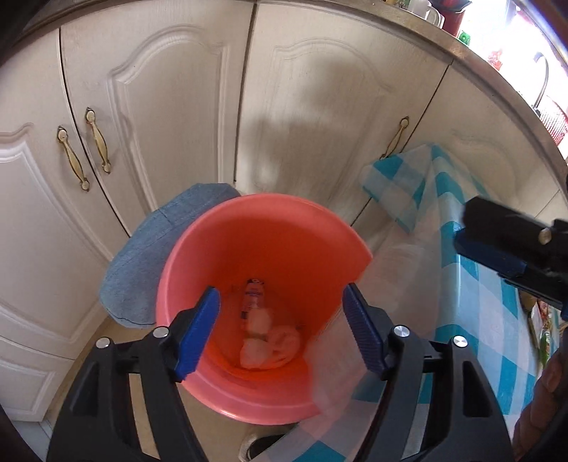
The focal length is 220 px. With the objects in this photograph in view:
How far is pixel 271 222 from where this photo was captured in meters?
0.26

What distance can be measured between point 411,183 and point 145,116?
1.732ft

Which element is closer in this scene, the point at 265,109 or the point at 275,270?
the point at 275,270

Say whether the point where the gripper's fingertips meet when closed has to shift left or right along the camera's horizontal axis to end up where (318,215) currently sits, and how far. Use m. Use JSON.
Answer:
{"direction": "right", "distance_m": 0.043}

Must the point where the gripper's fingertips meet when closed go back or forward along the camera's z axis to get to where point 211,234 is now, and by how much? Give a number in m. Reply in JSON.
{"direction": "forward", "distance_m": 0.091}

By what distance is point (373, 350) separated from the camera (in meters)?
0.07

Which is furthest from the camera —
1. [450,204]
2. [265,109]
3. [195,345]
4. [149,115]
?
[265,109]

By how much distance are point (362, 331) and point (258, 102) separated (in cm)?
56.0

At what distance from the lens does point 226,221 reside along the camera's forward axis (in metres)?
0.23

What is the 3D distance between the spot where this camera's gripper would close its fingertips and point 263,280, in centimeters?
25.1

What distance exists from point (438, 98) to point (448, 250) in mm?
329

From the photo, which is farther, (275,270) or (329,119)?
(329,119)

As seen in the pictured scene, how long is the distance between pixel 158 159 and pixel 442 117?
0.58 m

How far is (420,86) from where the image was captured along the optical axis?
0.912ft

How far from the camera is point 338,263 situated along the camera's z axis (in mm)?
255

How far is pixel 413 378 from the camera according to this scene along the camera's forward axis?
0.05 metres

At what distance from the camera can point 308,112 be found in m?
0.45

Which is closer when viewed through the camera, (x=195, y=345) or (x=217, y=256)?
(x=195, y=345)

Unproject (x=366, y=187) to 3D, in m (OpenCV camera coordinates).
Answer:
(0.201, -0.105, 0.479)

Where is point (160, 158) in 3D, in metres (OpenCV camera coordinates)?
(-0.256, -0.157, 0.394)

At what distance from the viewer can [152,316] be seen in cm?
23.8

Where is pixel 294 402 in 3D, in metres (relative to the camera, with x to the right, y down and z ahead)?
(0.010, 0.131, 0.130)

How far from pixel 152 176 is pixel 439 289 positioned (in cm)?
51.1

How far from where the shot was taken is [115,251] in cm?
39.3

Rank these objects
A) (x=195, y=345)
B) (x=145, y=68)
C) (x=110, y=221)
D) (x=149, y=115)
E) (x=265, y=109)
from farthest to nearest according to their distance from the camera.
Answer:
(x=265, y=109) → (x=110, y=221) → (x=149, y=115) → (x=145, y=68) → (x=195, y=345)

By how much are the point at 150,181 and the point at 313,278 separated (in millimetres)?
387

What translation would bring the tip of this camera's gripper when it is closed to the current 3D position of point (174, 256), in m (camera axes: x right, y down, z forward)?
(-0.091, -0.014, 0.042)
